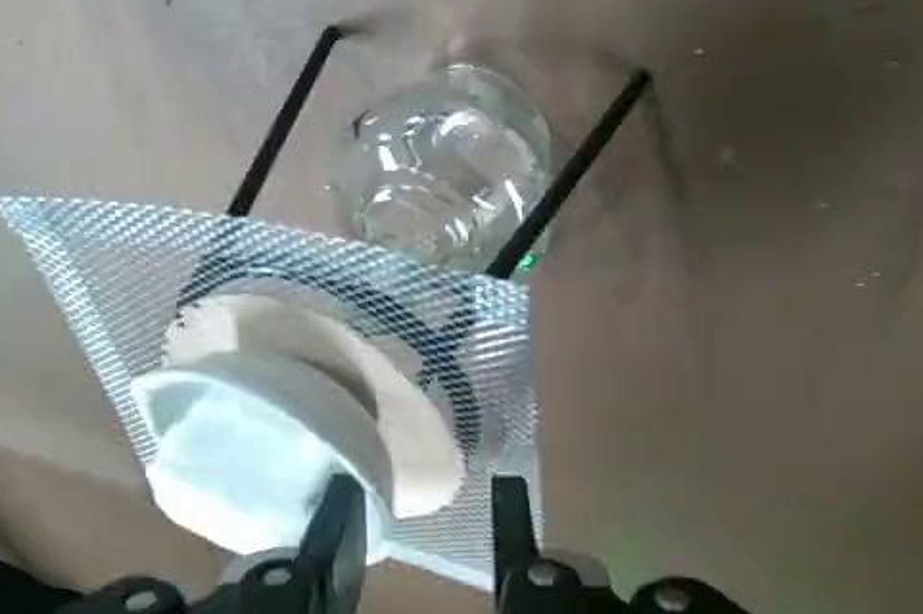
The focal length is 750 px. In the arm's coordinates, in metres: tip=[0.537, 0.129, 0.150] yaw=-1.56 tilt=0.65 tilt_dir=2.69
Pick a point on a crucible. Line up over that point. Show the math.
Crucible: pixel (240, 449)
Going straight down, the gripper lands at: (453, 454)
Offset right in the image ≈ -0.037 m
Offset up in the image ≈ 0.014 m
Image right, in the arm's axes = (cos(yaw), sin(yaw)) = (cos(-1.56), sin(-1.56)) = (0.011, -1.000)
Image up, in the arm's axes = (-sin(yaw), cos(yaw)) = (1.000, 0.011)
Move = offset right × image right + offset up × image up = -0.037 × (0.011, -1.000) + 0.014 × (1.000, 0.011) = (0.014, 0.037) m
New position = tip + move = (0.537, 0.129) + (0.014, 0.037) = (0.551, 0.166) m
Distance to move = √(0.014² + 0.037²) = 0.040 m
Lined up already (within 0.02 m)? 0.040 ≥ 0.02, so no
